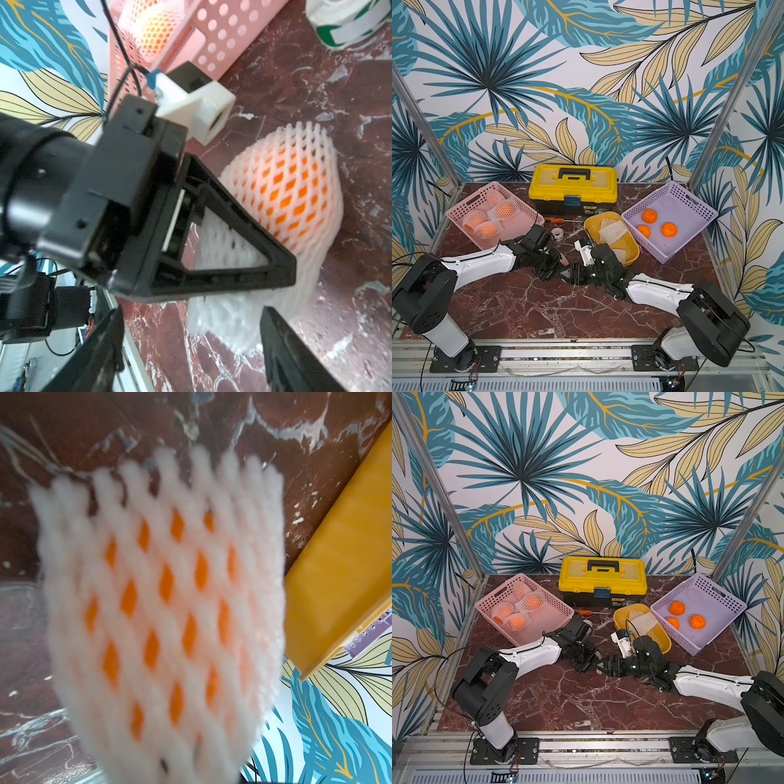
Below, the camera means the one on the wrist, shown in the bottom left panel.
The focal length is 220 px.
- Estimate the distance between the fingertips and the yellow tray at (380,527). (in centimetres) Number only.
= 15.2
